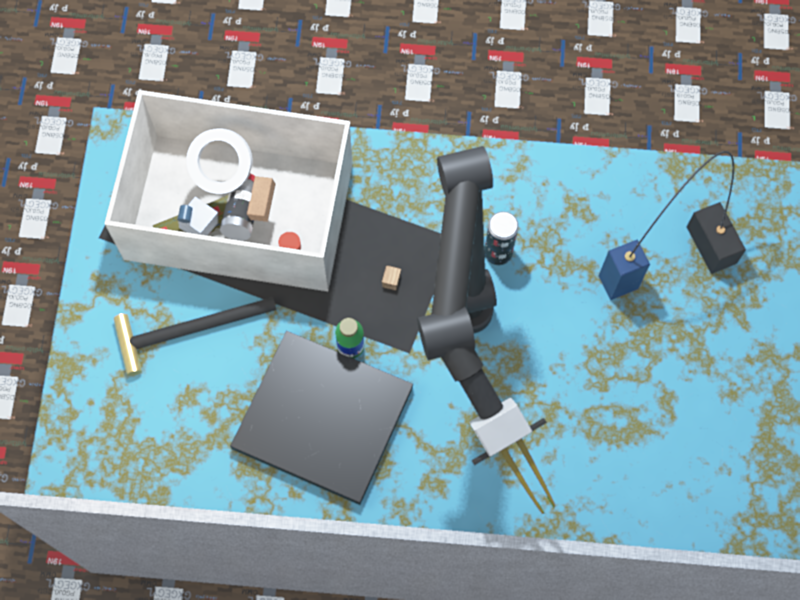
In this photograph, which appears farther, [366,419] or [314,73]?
[314,73]

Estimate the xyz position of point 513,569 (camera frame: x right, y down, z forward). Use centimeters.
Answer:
(19.8, 47.0, 234.7)

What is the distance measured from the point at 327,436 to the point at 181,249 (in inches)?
16.40

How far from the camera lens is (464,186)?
205.9cm

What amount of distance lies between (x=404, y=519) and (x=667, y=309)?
610mm

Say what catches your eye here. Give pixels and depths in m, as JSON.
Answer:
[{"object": "box", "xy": [261, 198], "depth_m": 2.362}, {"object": "can", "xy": [501, 238], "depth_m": 2.342}]

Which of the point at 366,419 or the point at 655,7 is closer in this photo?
the point at 366,419

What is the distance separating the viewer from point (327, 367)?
93.39 inches

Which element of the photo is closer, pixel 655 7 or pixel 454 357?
pixel 454 357

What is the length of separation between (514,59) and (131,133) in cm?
124.7

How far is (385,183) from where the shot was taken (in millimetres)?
2520

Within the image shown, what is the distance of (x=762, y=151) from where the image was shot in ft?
10.601

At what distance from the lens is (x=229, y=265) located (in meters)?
2.404

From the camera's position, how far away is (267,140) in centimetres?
248.7

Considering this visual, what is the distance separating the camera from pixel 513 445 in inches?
92.67

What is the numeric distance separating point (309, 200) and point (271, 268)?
18.8 centimetres

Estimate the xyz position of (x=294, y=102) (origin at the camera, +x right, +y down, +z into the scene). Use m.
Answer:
(-0.256, -0.480, 3.273)

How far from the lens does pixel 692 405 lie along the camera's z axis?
7.804 feet
